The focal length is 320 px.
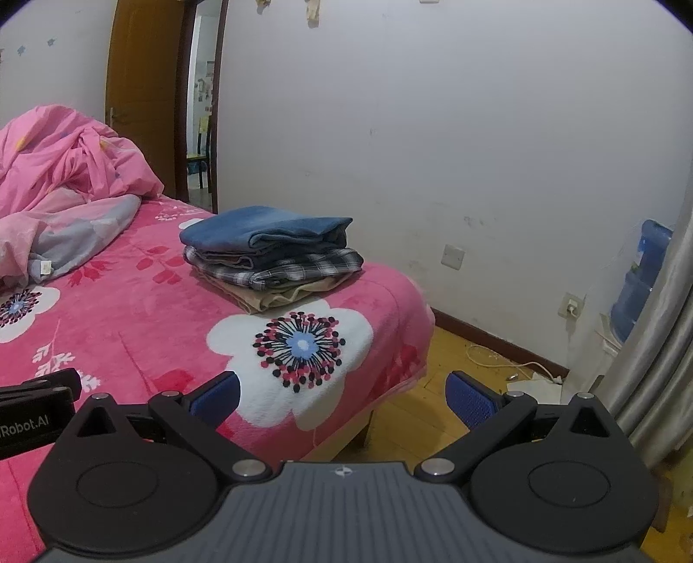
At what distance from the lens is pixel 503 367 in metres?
1.15

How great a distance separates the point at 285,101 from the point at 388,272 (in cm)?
138.4

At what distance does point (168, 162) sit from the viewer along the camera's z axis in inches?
94.41

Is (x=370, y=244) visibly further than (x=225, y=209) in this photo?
No

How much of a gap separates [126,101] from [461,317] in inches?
104.47

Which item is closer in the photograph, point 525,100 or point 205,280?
point 205,280

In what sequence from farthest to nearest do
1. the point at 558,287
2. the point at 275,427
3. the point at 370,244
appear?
the point at 370,244, the point at 558,287, the point at 275,427

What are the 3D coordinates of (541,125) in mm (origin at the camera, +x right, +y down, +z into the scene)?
(676, -587, 844)

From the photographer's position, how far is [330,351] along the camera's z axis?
45.4 centimetres

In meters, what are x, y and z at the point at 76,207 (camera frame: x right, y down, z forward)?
(-0.741, -0.248, 0.648)

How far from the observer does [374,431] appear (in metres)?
0.89

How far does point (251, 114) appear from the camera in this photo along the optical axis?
1.68 meters

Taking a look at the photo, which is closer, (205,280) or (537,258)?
(205,280)

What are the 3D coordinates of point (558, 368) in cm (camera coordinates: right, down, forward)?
(85.7, 28.5, 106.2)

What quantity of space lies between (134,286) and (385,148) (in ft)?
3.62

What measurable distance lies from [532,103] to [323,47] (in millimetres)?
1004

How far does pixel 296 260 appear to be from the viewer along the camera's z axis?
1.668 ft

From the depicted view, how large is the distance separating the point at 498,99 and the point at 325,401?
1.13m

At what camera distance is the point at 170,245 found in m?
0.70

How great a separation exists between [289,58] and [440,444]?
187.0 centimetres

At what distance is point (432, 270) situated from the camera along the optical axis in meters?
1.32

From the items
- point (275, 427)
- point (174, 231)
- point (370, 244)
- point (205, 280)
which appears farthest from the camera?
point (370, 244)

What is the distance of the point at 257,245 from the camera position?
1.452ft
